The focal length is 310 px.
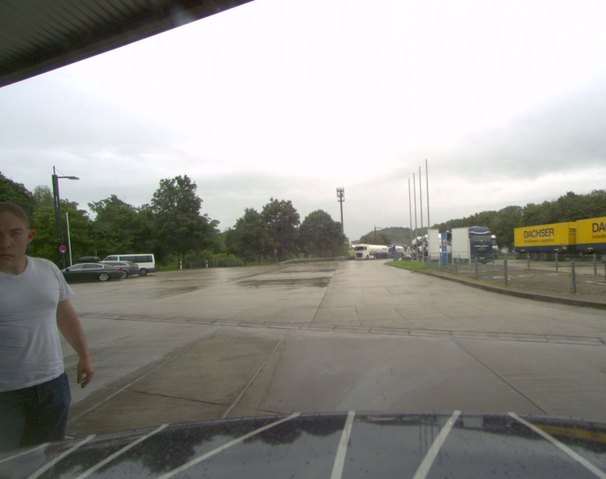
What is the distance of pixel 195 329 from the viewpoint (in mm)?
7614

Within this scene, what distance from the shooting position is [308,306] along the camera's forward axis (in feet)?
31.9

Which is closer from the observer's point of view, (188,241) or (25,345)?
(25,345)

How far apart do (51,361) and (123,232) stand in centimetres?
4562

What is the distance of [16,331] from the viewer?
5.73ft

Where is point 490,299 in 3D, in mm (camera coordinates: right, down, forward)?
(6120, 1951, 9218)

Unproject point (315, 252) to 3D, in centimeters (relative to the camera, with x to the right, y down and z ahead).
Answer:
(315, 286, 6719)

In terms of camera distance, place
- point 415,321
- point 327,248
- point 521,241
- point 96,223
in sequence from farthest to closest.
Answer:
1. point 327,248
2. point 96,223
3. point 521,241
4. point 415,321

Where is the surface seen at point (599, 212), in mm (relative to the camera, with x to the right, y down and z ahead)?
(45910, -4285, 41770)

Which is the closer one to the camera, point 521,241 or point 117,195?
point 521,241

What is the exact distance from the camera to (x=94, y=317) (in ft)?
32.8

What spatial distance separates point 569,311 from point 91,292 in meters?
20.4

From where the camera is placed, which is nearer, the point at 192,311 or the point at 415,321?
the point at 415,321

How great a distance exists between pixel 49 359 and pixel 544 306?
991cm

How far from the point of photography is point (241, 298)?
12293 mm

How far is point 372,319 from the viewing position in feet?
23.9

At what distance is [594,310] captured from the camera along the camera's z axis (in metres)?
6.39

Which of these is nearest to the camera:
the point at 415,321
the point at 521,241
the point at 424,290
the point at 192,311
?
the point at 415,321

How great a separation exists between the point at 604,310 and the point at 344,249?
61.8m

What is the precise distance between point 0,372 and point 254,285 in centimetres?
1580

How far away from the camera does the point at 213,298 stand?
41.5ft

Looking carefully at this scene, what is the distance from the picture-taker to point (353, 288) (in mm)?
13967

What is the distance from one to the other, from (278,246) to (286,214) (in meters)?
6.76
